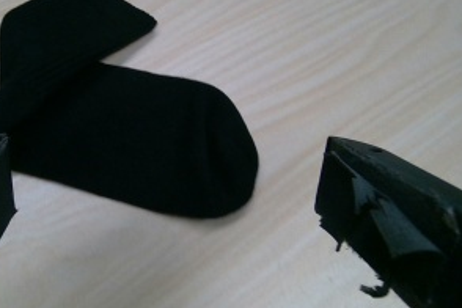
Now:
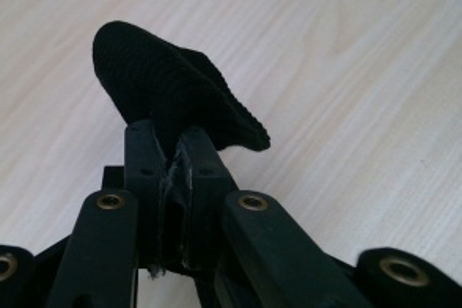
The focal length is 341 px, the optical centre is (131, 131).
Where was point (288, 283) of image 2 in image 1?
on the gripper
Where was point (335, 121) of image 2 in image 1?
[454, 86]
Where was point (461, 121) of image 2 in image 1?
out of view
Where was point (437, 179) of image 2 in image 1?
out of view
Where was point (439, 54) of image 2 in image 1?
out of view
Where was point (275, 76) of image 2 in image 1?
[401, 31]
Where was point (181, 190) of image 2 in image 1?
on the gripper
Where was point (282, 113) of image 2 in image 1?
[404, 63]
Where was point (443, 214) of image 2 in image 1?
out of view
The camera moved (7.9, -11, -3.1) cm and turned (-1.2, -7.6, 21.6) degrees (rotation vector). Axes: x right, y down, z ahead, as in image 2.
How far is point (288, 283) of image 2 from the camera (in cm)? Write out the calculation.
Same point in image 1: it moves with the camera, so can't triangulate
Depth by eye ≈ 5.2 cm
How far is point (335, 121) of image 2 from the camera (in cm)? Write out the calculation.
Same point in image 1: (454, 86)
Lens distortion: small
Corrected for the turn = (454, 86) rotated by (1.2, 7.6, -21.6) degrees = (505, -72)
Parallax in y = -72 − 121 = -193 px
Pixels from centre = -72 − 131 = -203 px
Depth = (focal length × move down − pixels from centre × move ahead) ÷ parallax = (341 × (-11) − (-203) × (-3.1)) ÷ (-193) = (-3751 − 629.3) ÷ (-193) = -4380.3 ÷ (-193) = 22.7 cm
